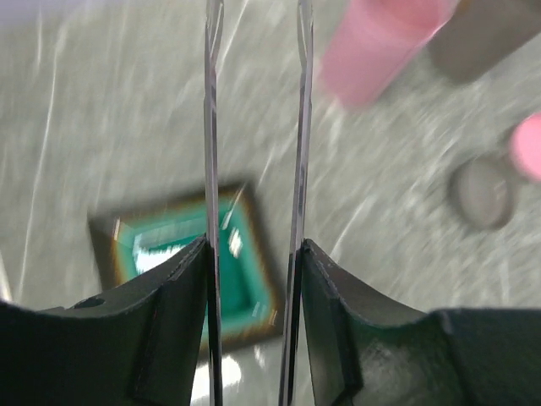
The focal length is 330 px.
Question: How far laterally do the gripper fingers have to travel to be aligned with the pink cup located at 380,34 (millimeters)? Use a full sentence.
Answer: The side-to-side move that centers the gripper on the pink cup located at 380,34 is 122 mm to the right.

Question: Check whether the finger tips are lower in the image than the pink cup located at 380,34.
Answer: Yes.

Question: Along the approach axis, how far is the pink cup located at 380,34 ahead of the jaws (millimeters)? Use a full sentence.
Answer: The approach-axis offset between the TCP and the pink cup located at 380,34 is 287 mm.

